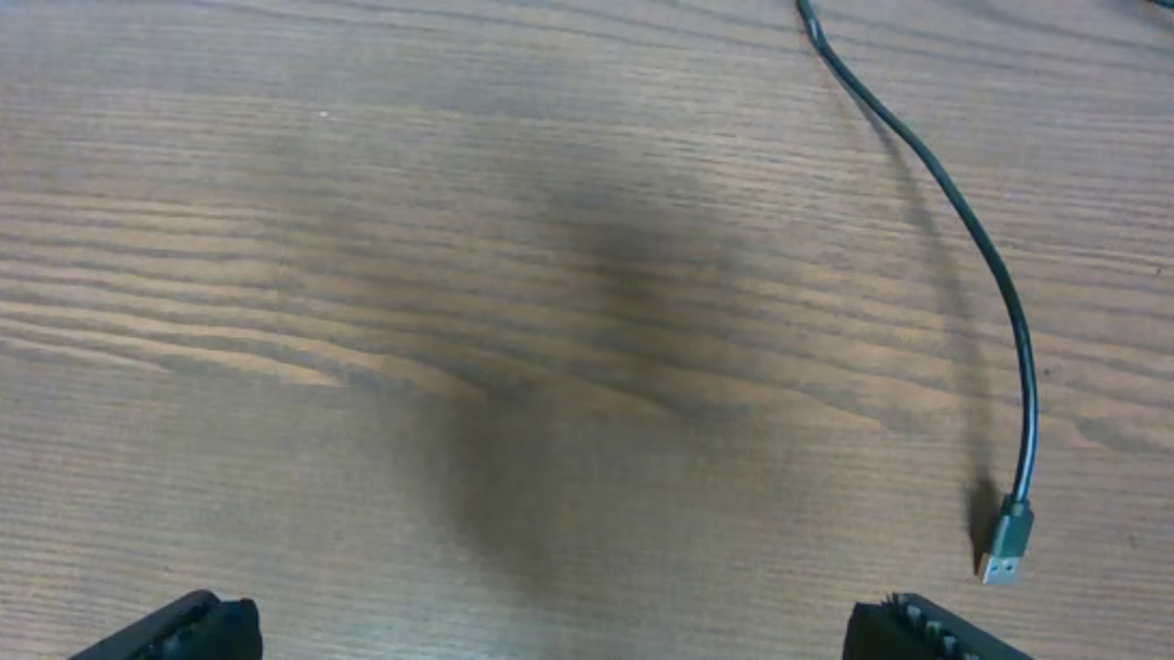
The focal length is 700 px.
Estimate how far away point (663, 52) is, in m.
0.346
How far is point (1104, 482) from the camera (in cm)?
27.5
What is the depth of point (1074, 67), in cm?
34.3
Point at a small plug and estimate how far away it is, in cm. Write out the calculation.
Position in the image: (998, 566)
Endpoints: (993, 584), (1020, 500)
Span in the image = √((1020 - 993)² + (584 - 500)²) = 88 px
Actual span ≈ 3.4 cm
Distance = focal length · actual span / span in the image = 700 · 3.4 / 88 = 27.0 cm
